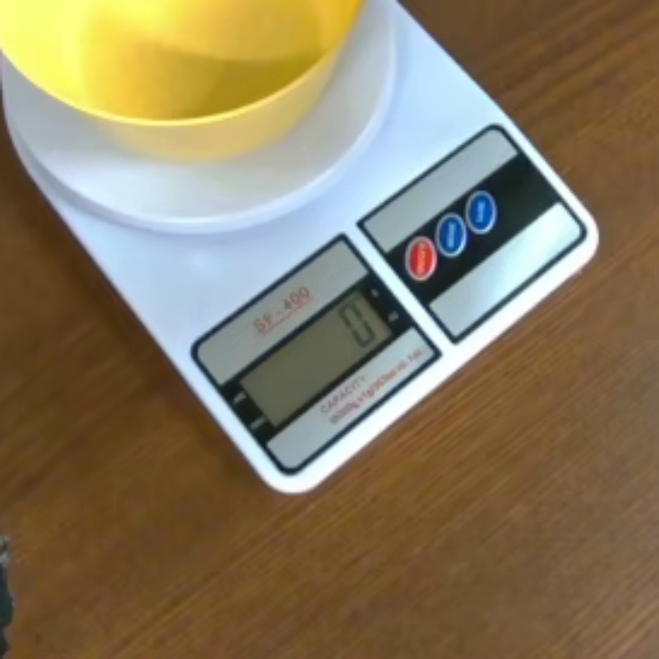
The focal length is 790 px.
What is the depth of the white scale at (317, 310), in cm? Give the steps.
Actual span ≈ 15.1 cm
Opposite edges: (126, 301), (441, 49)
Span in pixels = √((441 − 126)² + (301 − 49)²) = 403 px
Distance = focal length × actual span ÷ span in pixels = 790 × 15.1 ÷ 403 = 29.6 cm
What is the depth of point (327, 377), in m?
0.270
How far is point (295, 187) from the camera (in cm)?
27.1
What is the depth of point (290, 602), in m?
0.264
